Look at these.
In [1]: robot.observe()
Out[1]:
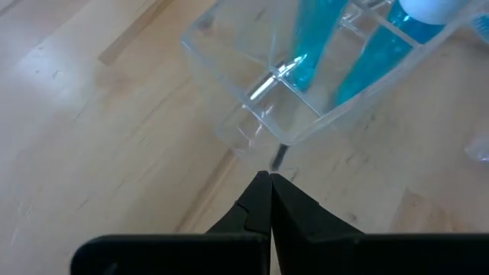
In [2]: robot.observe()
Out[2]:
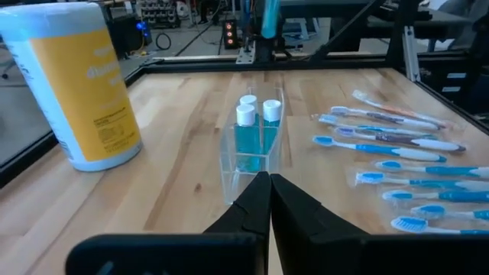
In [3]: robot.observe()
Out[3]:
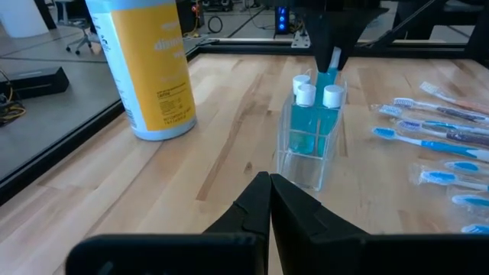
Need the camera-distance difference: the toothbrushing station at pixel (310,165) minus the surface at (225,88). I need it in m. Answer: Approximately -0.226m
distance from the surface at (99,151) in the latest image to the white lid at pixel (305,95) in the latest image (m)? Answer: Approximately 0.344m
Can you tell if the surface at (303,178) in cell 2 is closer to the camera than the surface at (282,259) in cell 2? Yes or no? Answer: No
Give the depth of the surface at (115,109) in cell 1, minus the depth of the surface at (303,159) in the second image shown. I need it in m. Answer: -0.181m
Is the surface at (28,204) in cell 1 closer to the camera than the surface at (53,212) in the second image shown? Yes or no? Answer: Yes
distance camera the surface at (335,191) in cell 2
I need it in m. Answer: Approximately 0.332m
